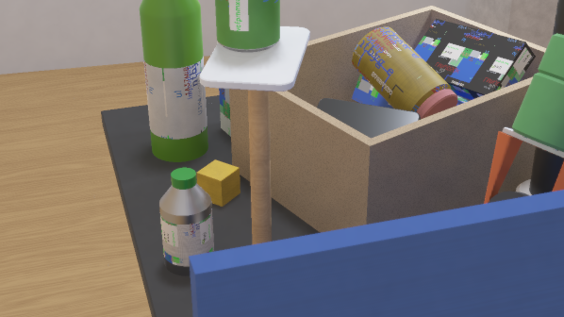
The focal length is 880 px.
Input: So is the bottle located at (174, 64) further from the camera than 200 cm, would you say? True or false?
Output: False.
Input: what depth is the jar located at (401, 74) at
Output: Its depth is about 119.5 cm.
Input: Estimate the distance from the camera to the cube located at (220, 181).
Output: About 120.5 cm from the camera.
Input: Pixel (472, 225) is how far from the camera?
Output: It's roughly 59.1 cm from the lens.
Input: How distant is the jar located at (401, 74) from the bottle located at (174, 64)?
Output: Best guess: 32.4 cm.
